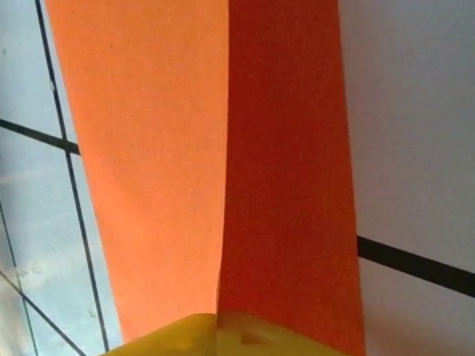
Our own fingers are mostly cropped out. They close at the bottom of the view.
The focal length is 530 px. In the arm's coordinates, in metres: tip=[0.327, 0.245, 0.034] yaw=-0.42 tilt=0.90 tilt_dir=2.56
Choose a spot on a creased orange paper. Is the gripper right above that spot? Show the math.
Creased orange paper: at (178, 88)
Spot straight below the gripper: (294, 297)
Gap right in the image ≈ -0.034 m
Gap up in the image ≈ 0.036 m
Image right, in the arm's axes = (cos(yaw), sin(yaw)) = (cos(-0.42), sin(-0.42)) = (0.913, -0.408)
Image up, in the arm's axes = (-sin(yaw), cos(yaw)) = (0.408, 0.913)
Move = gap right · image right + gap up · image up = -0.034 · (0.913, -0.408) + 0.036 · (0.408, 0.913) = (-0.016, 0.047) m
New position = tip + move = (0.327, 0.245) + (-0.016, 0.047) = (0.311, 0.292) m
Distance to move = √((-0.016)² + 0.047²) = 0.050 m
Lined up (within 0.02 m)? 0.050 ≥ 0.02, so no
